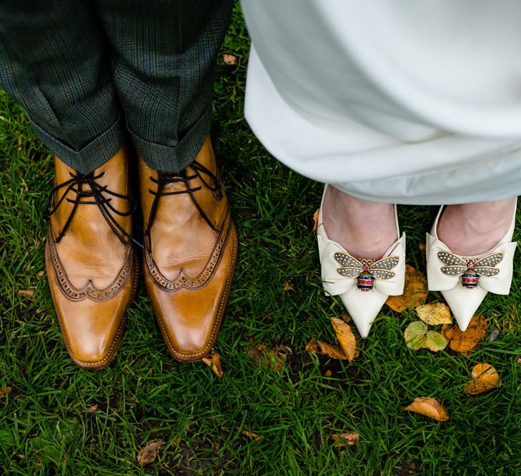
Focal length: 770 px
- the dark brown shoelace at column 186, row 180 depth (cm): 89.2
- the pair of brown brogues at column 114, row 262 depth (cm): 91.8
- the white bow on shoe at column 361, row 277 depth (cm): 93.7
- the brown leather brogue at column 189, row 252 depth (cm): 92.0
